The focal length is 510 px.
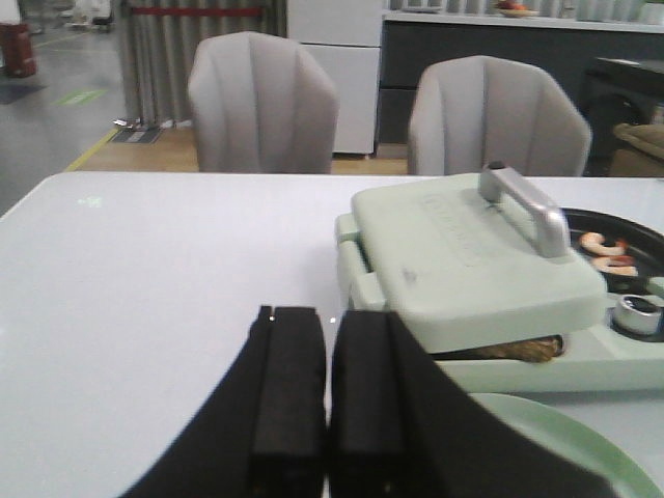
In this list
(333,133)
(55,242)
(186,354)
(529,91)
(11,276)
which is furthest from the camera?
(333,133)

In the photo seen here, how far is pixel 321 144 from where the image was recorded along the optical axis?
1.726 meters

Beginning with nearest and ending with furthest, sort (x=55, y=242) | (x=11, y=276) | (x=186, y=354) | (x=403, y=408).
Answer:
(x=403, y=408), (x=186, y=354), (x=11, y=276), (x=55, y=242)

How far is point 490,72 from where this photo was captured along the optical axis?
1.414m

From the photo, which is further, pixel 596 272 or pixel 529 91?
pixel 529 91

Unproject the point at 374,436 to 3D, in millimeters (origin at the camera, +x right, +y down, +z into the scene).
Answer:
(6, 32, 79)

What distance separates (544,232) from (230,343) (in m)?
0.292

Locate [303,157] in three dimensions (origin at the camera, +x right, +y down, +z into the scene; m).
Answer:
(-0.102, -0.239, 1.770)

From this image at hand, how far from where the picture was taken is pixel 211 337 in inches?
19.09

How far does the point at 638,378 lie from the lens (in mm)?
412

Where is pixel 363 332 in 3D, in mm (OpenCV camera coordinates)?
(6, 22, 105)

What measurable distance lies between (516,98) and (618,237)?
0.890m

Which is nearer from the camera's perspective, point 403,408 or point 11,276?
point 403,408

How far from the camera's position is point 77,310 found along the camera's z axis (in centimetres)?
51.2

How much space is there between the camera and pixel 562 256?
0.409 metres

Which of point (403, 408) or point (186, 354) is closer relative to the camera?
point (403, 408)

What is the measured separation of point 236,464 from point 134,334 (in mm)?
458

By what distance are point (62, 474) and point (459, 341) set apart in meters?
0.287

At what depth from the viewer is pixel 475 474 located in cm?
6.1

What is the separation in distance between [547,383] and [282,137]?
1.461 metres

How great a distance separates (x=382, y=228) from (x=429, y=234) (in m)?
0.047

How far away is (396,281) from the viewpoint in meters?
0.411

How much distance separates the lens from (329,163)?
1.752 m
